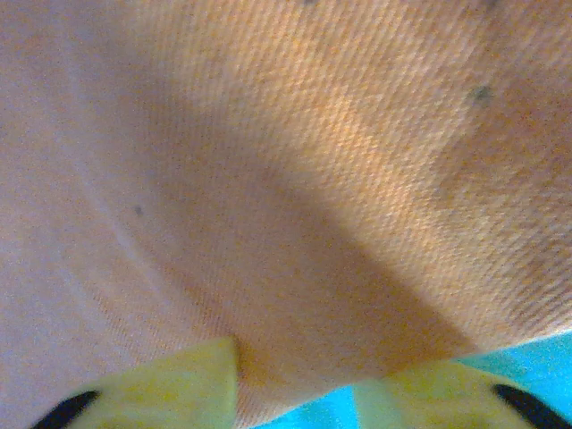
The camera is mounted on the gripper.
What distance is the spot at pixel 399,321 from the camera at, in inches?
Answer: 3.1 in
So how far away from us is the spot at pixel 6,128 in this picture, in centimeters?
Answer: 10.2 cm
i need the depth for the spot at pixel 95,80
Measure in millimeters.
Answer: 82 mm
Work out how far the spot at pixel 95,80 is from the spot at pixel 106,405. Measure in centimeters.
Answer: 7.0 cm
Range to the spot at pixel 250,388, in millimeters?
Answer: 103 mm
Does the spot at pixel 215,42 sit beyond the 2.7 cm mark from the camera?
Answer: yes
